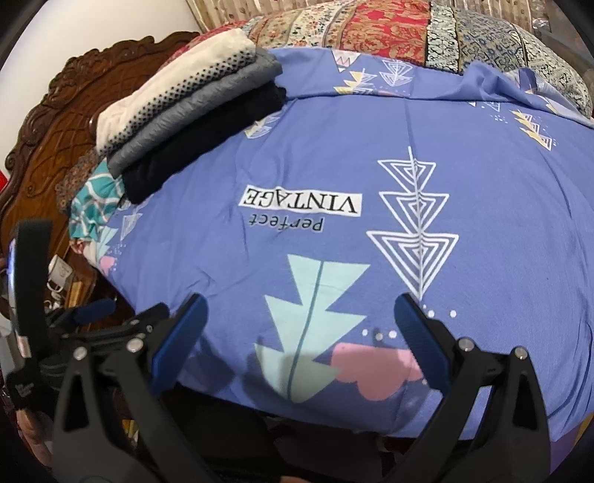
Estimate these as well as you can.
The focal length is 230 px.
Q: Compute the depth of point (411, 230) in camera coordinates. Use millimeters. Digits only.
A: 227
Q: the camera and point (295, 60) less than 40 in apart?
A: Yes
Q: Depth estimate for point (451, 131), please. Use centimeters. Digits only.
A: 29.2
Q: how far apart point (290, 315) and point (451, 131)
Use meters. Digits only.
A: 0.375
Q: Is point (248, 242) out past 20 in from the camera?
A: No
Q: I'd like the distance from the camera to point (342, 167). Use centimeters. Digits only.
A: 31.2
